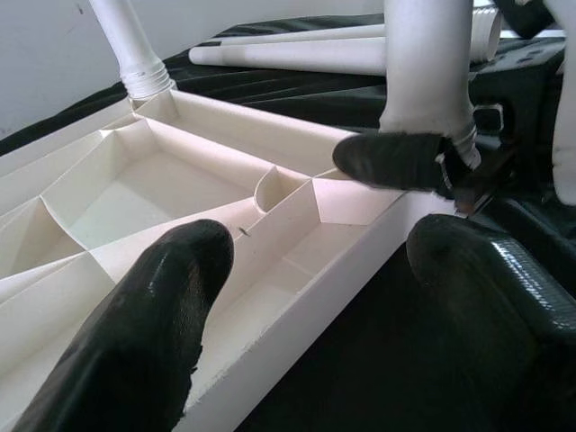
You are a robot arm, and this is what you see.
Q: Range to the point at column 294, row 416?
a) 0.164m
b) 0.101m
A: a
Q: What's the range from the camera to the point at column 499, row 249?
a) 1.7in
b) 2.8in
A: b
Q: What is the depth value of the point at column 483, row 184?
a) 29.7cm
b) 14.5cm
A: b
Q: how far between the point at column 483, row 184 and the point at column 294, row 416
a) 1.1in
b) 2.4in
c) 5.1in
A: c
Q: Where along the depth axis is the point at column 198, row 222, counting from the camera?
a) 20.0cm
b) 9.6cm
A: b
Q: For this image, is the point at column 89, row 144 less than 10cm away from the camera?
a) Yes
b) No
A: b
